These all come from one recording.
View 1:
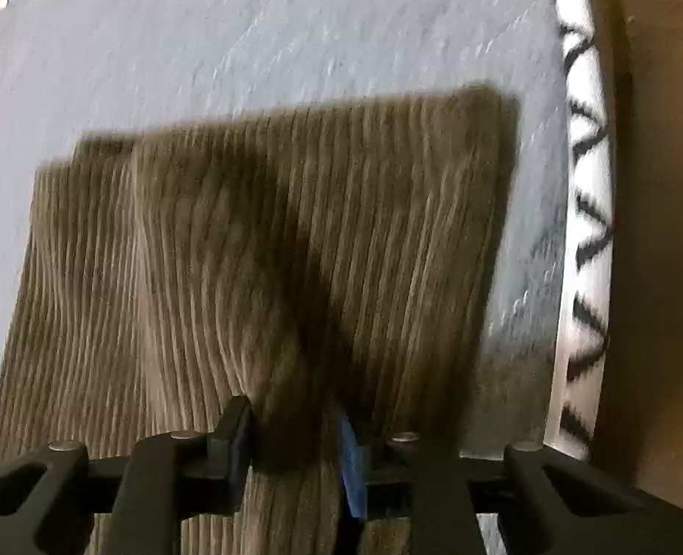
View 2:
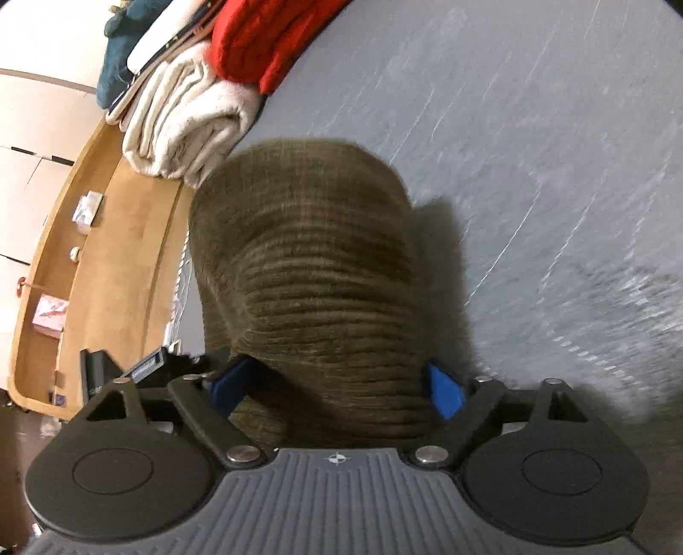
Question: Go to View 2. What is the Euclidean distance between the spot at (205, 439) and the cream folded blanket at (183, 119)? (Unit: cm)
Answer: 100.1 centimetres

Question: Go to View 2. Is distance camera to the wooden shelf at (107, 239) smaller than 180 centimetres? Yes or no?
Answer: Yes

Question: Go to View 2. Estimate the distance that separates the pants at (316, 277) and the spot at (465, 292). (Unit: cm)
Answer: 9.4 centimetres

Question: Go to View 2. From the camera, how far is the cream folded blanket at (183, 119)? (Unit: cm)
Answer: 76.9 centimetres

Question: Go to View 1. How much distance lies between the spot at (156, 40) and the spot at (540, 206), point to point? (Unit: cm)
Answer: 23.5 centimetres

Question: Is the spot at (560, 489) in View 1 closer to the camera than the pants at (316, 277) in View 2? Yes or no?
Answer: Yes

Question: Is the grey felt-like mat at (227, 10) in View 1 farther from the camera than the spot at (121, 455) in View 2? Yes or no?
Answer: Yes

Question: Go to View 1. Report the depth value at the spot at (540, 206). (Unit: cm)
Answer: 14.7 centimetres

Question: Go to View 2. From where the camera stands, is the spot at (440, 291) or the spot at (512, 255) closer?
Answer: The spot at (512, 255)

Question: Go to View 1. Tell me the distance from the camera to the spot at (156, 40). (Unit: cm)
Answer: 27.7 centimetres

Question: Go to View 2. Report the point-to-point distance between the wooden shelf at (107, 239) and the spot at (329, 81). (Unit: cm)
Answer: 93.3 centimetres

